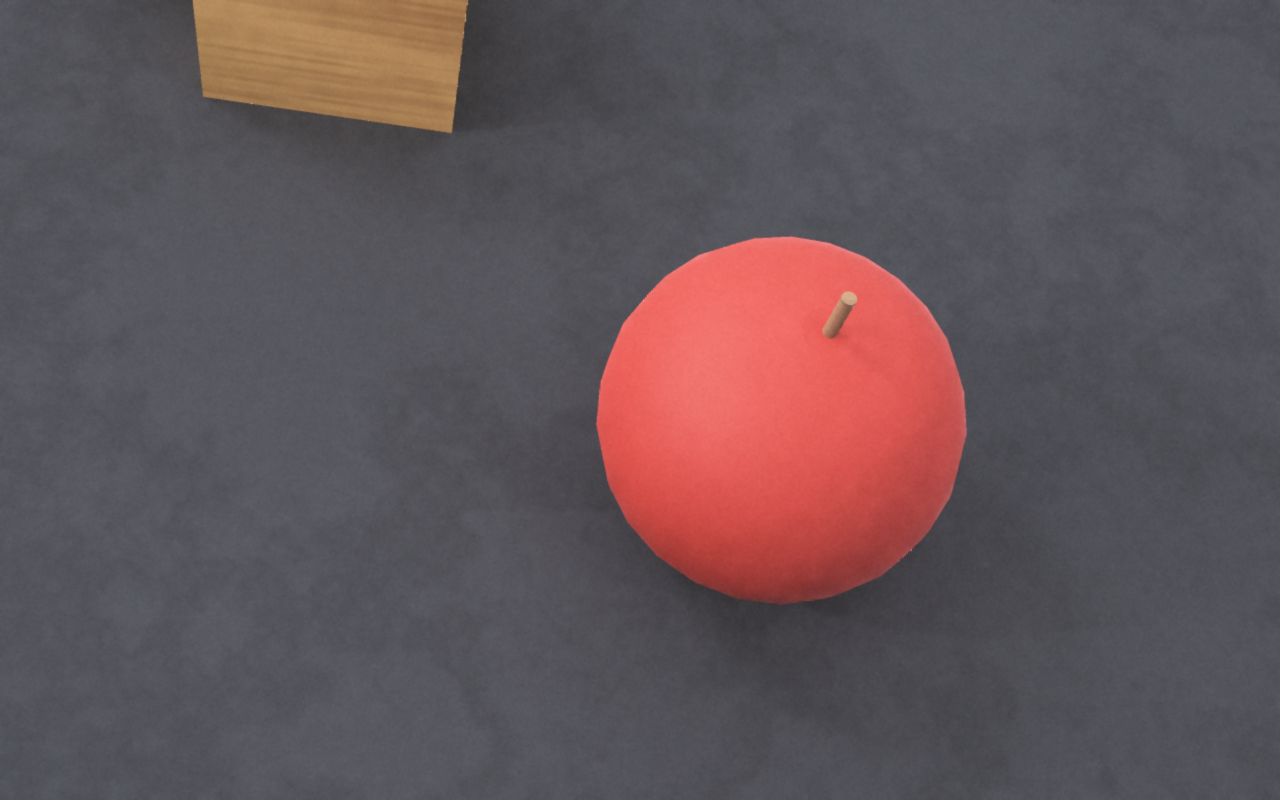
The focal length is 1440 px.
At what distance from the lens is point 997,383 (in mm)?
309

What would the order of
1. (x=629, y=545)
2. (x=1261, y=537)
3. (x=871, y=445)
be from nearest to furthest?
(x=871, y=445) < (x=629, y=545) < (x=1261, y=537)

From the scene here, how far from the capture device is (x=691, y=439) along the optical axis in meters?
0.231

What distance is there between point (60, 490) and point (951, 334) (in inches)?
7.19

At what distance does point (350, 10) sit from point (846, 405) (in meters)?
0.130

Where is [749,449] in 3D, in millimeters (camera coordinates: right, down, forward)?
(17, 8, 228)

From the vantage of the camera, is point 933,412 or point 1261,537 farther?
point 1261,537

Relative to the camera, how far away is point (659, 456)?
23.5 centimetres

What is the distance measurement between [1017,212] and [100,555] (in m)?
0.211

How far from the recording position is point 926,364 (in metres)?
0.239

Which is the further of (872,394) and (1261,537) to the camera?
(1261,537)

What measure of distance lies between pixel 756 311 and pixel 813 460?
26 mm

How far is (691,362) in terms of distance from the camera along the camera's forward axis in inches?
9.18

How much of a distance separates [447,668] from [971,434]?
0.120 metres

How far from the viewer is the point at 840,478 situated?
229 millimetres

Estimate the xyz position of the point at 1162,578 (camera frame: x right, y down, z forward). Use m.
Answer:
(0.106, 0.036, 0.293)

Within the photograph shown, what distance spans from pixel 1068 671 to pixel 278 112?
0.651 ft

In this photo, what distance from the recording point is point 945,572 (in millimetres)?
285

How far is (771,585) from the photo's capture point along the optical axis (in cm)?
24.2

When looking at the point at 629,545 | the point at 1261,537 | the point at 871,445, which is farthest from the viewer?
the point at 1261,537

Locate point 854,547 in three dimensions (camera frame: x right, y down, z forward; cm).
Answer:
(3.5, 2.4, 23.5)

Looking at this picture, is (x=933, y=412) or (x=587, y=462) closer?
(x=933, y=412)

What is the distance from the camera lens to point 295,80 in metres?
0.301
